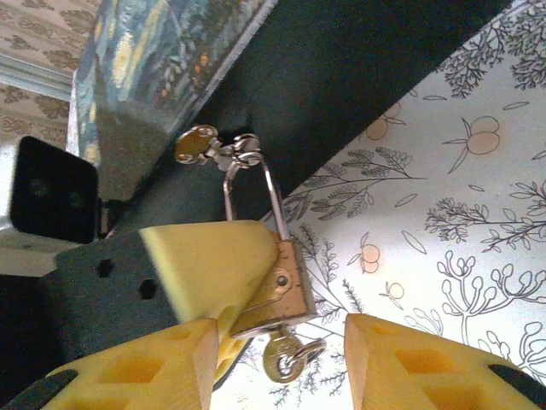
Operator: How far does the hand have to reach forward to get level with the small brass padlock at <277, 286>?
Robot: It's 1.5 centimetres.
Operator: Work out how far the gripper fingertips are from the key at <286, 354>.
Robot: About 1.4 centimetres straight-line.
Operator: Aligning with the small brass padlock at <277, 286>. Lateral correction? Vertical correction?
Robot: Just 0.0 centimetres to the left and 0.3 centimetres up.
